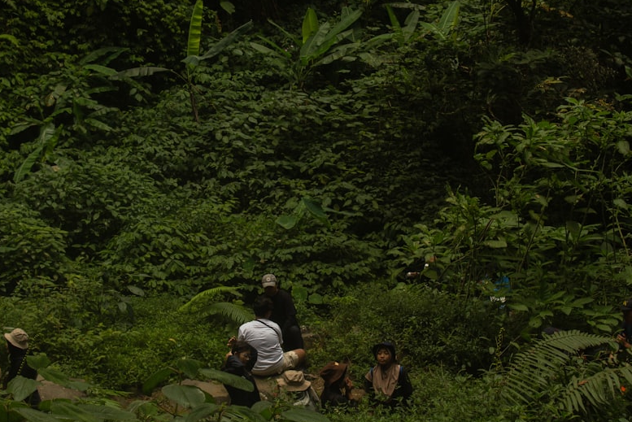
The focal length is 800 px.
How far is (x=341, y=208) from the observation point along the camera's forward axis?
11.0 meters

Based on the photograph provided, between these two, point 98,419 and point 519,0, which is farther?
point 519,0

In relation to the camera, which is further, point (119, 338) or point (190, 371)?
point (119, 338)

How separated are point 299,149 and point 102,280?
157 inches

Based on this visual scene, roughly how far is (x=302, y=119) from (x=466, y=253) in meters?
4.54

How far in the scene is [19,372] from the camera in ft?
19.3

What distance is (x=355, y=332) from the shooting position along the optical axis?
837 cm

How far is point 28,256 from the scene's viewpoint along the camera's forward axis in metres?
9.16

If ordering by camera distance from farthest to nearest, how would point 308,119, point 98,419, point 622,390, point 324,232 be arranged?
point 308,119 > point 324,232 > point 622,390 > point 98,419

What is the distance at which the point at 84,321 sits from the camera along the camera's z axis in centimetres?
827

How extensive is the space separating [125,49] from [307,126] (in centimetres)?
346

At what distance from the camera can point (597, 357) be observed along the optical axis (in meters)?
6.25

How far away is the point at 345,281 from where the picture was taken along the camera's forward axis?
383 inches

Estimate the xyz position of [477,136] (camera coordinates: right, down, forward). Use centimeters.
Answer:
(170, -79, 844)

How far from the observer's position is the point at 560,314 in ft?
25.7

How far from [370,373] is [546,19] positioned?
6.56 m

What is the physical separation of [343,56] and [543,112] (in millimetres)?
4257

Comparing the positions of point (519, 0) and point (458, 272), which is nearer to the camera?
point (458, 272)

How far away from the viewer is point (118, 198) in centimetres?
1050

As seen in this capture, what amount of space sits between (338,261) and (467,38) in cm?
385

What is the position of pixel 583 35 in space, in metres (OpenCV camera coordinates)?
(3.72, -2.44, 11.10)

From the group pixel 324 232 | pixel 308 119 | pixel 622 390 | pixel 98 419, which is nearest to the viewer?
pixel 98 419

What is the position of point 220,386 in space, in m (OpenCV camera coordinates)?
(-0.90, 1.67, 7.58)
